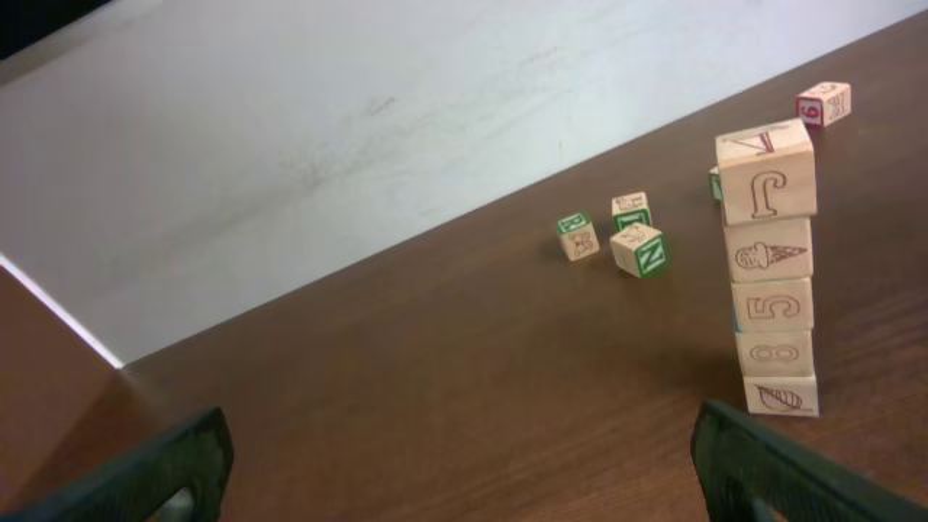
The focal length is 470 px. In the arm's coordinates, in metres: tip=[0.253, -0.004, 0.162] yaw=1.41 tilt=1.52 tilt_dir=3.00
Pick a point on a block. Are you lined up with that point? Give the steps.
Block: at (764, 154)
Where the gripper would land if it went straight down: below the picture
Offset right in the picture ≈ 0.114 m
Offset up in the picture ≈ 0.106 m
Picture right, in the arm's axes = (cos(yaw), sin(yaw)) = (cos(1.41), sin(1.41)) = (0.160, 0.987)
Picture up, in the arm's axes = (-sin(yaw), cos(yaw)) = (-0.987, 0.160)
Move = offset right × picture right + offset up × picture up = 0.114 × (0.160, 0.987) + 0.106 × (-0.987, 0.160) = (-0.086, 0.129) m
New position = tip + move = (0.253, -0.004) + (-0.086, 0.129) = (0.167, 0.125) m
Distance to move = √((-0.086)² + 0.129²) = 0.155 m
Lined up (within 0.02 m)? 0.155 ≥ 0.02, so no
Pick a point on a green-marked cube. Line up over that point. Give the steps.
Green-marked cube: at (630, 205)
Where the gripper would land if it went straight down: below the picture
Offset right in the picture ≈ 0.102 m
Offset up in the picture ≈ 0.326 m
Picture right, in the arm's axes = (cos(yaw), sin(yaw)) = (cos(1.41), sin(1.41)) = (0.160, 0.987)
Picture up, in the arm's axes = (-sin(yaw), cos(yaw)) = (-0.987, 0.160)
Move = offset right × picture right + offset up × picture up = 0.102 × (0.160, 0.987) + 0.326 × (-0.987, 0.160) = (-0.305, 0.153) m
New position = tip + move = (0.253, -0.004) + (-0.305, 0.153) = (-0.052, 0.149) m
Distance to move = √((-0.305)² + 0.153²) = 0.341 m
Lined up before moving (within 0.02 m)? 0.341 ≥ 0.02, so no
